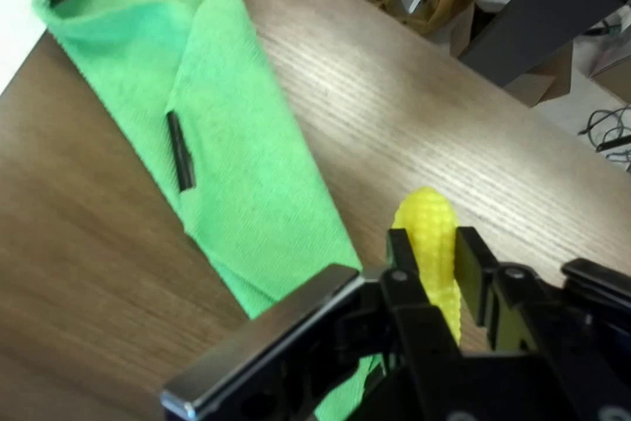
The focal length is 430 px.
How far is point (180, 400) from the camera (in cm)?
7.9
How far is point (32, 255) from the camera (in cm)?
27.2
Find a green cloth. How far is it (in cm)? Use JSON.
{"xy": [166, 54], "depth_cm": 28.1}
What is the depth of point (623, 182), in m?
0.337
